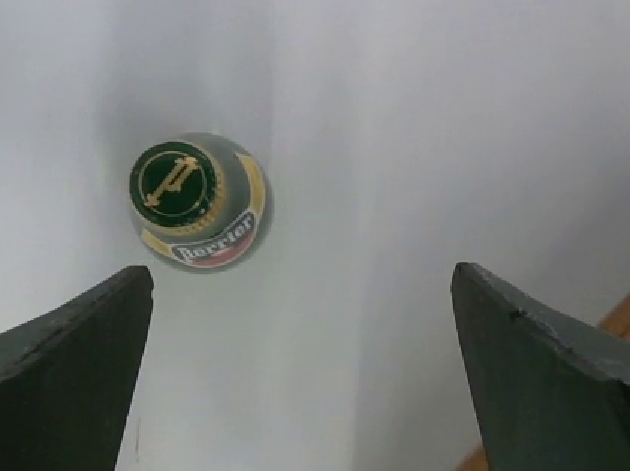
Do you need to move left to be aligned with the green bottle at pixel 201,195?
Yes.
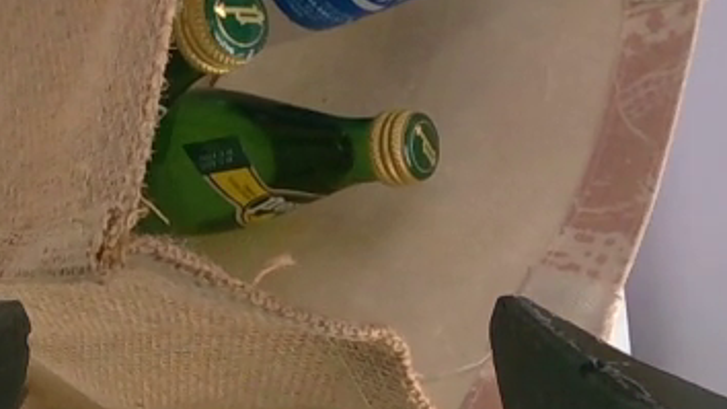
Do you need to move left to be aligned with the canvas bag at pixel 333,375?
No.
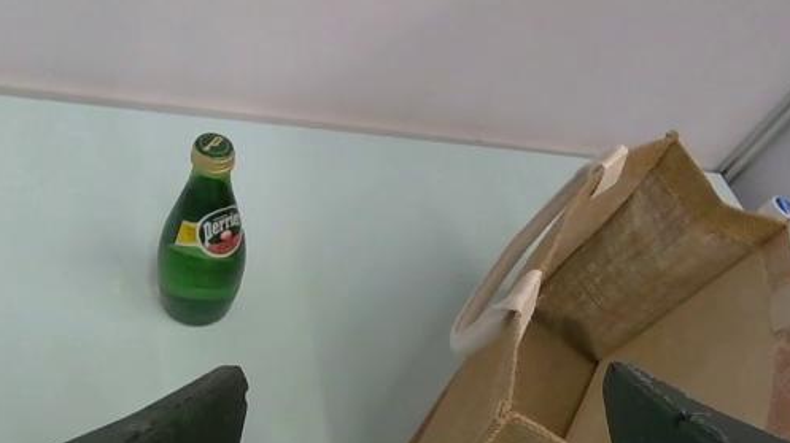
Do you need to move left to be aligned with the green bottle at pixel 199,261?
Yes.
